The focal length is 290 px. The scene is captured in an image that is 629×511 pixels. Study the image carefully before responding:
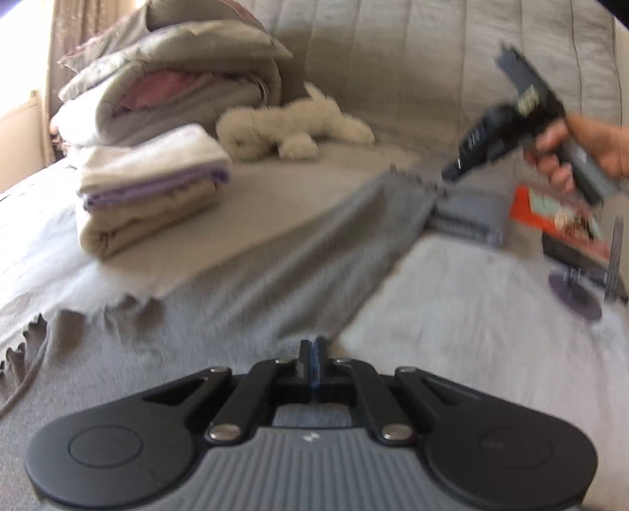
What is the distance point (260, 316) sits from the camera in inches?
8.65

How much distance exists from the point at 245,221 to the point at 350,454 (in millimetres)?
317

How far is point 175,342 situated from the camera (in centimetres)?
19.2

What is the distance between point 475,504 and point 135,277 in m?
0.304

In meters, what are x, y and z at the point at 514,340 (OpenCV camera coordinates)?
(0.164, 0.051, 0.192)

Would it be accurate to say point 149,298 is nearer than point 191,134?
Yes

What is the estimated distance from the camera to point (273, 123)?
19.85 inches

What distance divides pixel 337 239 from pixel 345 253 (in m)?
0.021

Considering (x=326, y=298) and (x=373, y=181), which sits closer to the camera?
(x=326, y=298)

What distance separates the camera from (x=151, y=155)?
293 millimetres

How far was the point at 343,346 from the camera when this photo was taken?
197 millimetres

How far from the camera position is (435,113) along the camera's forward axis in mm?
554

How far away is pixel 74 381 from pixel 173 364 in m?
0.084

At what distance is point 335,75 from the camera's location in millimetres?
652

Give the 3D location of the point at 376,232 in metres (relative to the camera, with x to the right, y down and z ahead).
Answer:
(0.071, -0.048, 0.313)

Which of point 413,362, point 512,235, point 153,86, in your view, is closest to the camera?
point 413,362

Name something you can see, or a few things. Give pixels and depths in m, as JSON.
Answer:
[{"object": "grey garment", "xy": [252, 271], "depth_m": 0.265}, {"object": "bed", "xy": [472, 283], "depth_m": 0.250}]

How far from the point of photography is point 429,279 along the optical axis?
0.838 ft
